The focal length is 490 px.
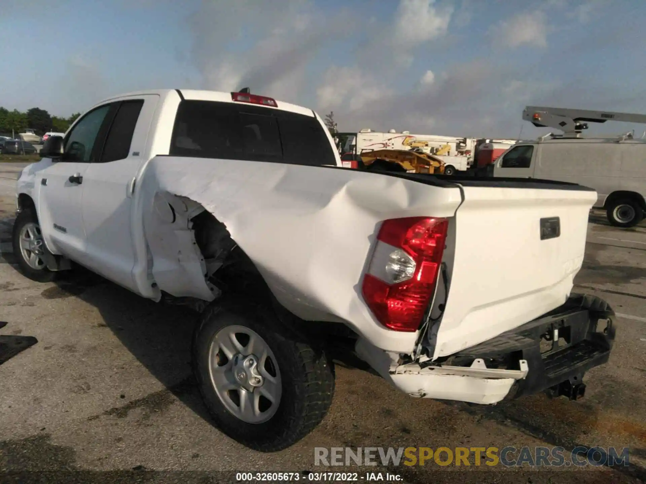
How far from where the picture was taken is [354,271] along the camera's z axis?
6.47ft

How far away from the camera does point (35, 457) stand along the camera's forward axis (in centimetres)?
246

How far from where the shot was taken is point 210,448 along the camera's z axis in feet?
8.54

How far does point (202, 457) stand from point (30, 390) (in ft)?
4.53

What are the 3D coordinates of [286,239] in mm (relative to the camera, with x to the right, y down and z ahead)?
(-159, -12, 2098)

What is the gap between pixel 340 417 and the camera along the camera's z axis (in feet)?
9.67

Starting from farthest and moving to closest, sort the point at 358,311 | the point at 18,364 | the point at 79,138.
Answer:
the point at 79,138 → the point at 18,364 → the point at 358,311

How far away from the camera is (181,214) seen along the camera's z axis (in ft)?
9.16

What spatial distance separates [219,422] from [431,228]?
1.63 metres

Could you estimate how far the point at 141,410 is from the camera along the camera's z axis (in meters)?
2.94

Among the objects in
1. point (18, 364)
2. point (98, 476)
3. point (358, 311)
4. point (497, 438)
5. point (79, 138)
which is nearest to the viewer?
point (358, 311)

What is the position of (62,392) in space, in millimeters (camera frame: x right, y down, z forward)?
(-1658, 958, 3100)

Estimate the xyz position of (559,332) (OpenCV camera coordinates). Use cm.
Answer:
(132, 51, 273)

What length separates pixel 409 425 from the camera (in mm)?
2896

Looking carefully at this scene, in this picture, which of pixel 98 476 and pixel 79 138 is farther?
pixel 79 138

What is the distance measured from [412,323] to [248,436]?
117 cm

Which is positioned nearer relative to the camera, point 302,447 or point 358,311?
point 358,311

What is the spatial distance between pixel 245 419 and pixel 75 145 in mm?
3144

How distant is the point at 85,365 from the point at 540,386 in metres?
2.97

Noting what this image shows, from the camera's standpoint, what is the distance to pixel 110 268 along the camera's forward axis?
3.57 metres

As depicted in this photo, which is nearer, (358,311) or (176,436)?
(358,311)

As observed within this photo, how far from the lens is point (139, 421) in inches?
111

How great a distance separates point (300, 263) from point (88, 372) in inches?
86.3
